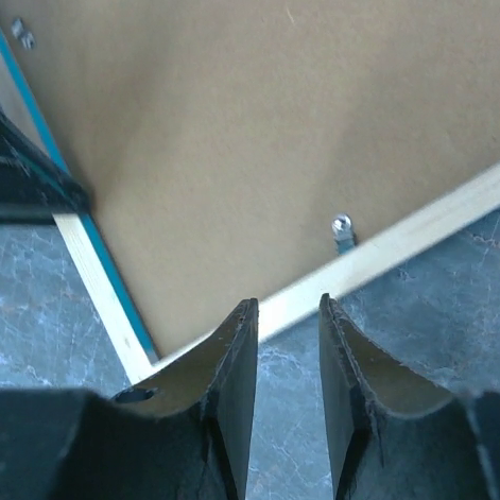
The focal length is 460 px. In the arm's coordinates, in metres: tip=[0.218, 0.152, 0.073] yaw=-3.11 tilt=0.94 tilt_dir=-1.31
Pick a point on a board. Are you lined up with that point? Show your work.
Board: pixel (250, 116)
Where the gripper would land if lowered vertically: (333, 294)
Error right in the image ≈ -0.040 m
Error up in the image ≈ 0.086 m
Image right, in the arm's axes = (cos(yaw), sin(yaw)) = (cos(-3.11), sin(-3.11)) = (-1.000, -0.032)
Image up, in the arm's axes = (-sin(yaw), cos(yaw)) = (0.032, -1.000)
Move = error right × image right + error up × image up = -0.040 × (-1.000, -0.032) + 0.086 × (0.032, -1.000) = (0.043, -0.085) m
New position = tip + move = (0.218, 0.152) + (0.043, -0.085) = (0.261, 0.067) m
Length of the move = √(0.043² + (-0.085)²) = 0.095 m
Lined up (within 0.02 m)? 0.095 ≥ 0.02, so no
